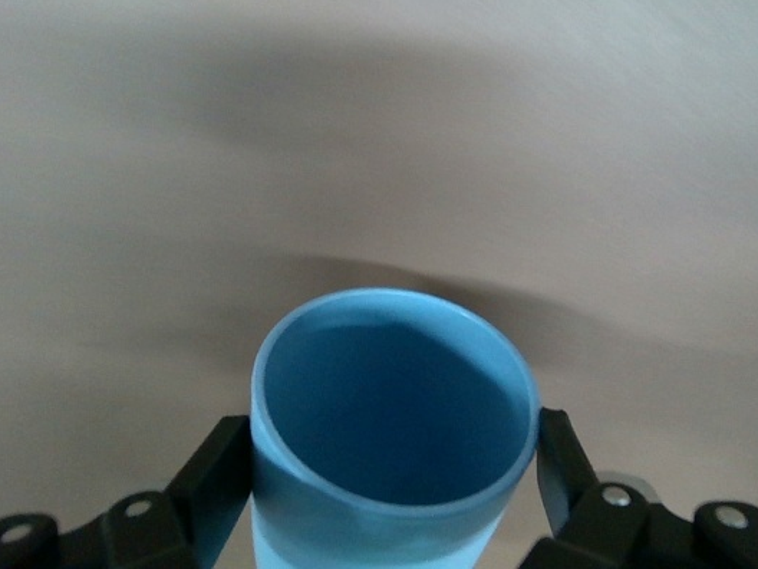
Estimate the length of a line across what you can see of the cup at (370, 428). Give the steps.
True size ≈ 7.1 cm
Opposite edges: (251, 428), (537, 428)
Size in pixels = 537 - 251 = 286 px
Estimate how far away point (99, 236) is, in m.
0.22
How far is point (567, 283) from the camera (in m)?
0.21
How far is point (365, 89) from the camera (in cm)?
19.2
